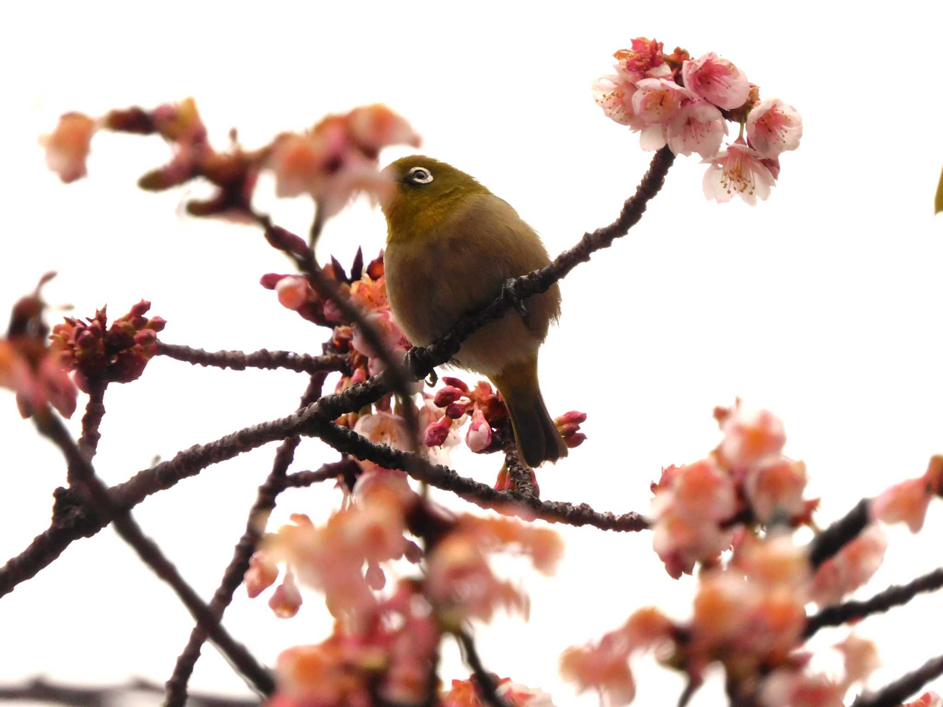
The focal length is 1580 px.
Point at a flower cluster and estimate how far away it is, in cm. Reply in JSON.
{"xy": [239, 169], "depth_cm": 35.8}
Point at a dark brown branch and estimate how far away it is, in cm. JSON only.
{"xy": [473, 486], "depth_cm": 58.3}
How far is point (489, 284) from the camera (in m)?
0.740
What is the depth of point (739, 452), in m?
0.378
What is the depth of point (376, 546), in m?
0.357
